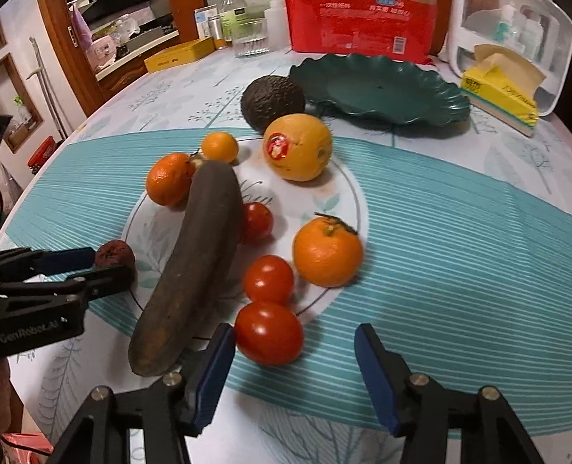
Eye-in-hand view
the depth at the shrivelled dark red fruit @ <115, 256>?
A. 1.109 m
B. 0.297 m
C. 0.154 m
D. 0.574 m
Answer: C
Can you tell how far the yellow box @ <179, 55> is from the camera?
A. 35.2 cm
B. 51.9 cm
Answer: B
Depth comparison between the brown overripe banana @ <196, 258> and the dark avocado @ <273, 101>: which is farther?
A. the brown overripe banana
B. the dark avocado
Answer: B
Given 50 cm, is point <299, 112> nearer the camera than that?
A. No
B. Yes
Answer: B
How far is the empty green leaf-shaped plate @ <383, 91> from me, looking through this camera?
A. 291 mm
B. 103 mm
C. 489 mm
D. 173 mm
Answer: A
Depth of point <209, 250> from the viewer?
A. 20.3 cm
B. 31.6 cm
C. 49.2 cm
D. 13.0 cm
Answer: D
